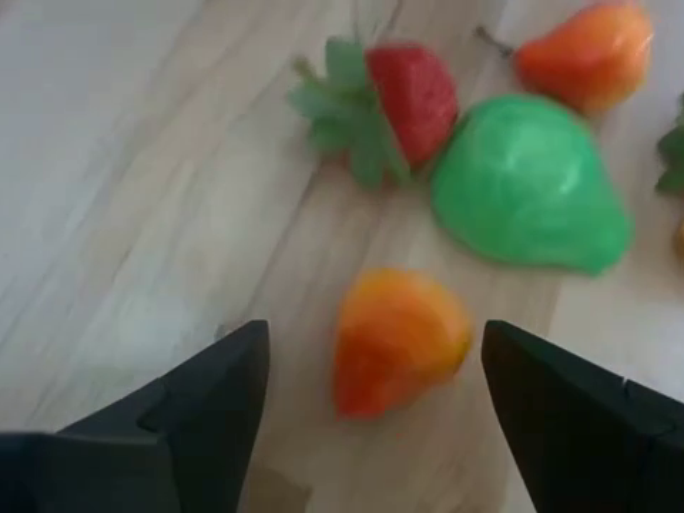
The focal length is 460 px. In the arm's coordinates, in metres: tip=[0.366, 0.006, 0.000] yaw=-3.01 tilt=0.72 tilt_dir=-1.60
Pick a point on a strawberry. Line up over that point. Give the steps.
Strawberry: pixel (378, 107)
Going straight down, the gripper lands at: (384, 341)
Error right in the picture ~ -0.004 m
Error up in the picture ~ 0.050 m
Picture right, in the arm's axes = (cos(yaw), sin(yaw)) = (cos(-3.01), sin(-3.01)) = (-0.991, -0.131)
Picture up, in the arm's axes = (-sin(yaw), cos(yaw)) = (0.131, -0.991)
Move = error right * picture right + error up * picture up = -0.004 * (-0.991, -0.131) + 0.050 * (0.131, -0.991) = (0.011, -0.049) m
New position = tip + move = (0.366, 0.006) + (0.011, -0.049) = (0.377, -0.043) m
Distance to move = sqrt(0.011**2 + (-0.049)**2) = 0.050 m
Lined up already (within 0.02 m)? 0.050 >= 0.02, so no
